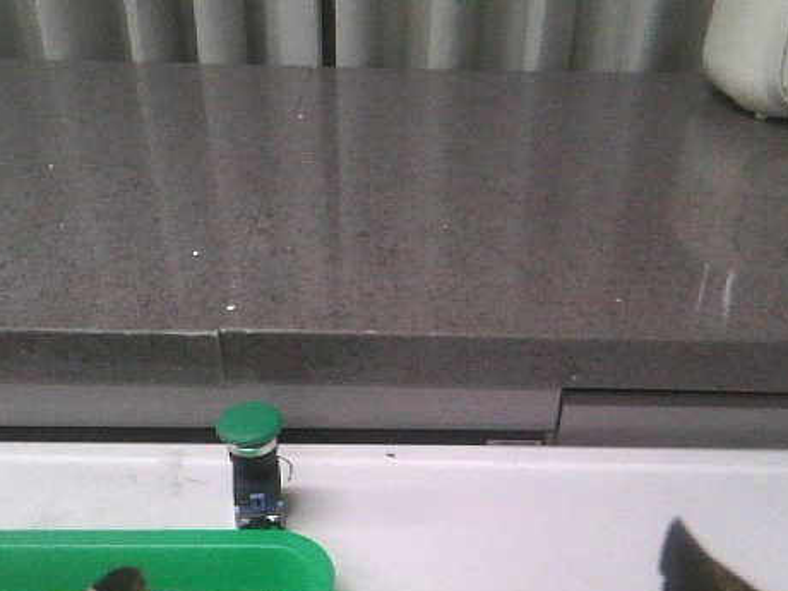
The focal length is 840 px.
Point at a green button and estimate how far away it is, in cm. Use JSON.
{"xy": [250, 423], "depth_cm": 49.1}
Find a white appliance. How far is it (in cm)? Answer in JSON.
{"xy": [787, 59], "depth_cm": 83.1}
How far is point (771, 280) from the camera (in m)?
0.60
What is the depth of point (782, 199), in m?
0.73
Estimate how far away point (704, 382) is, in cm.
55.4
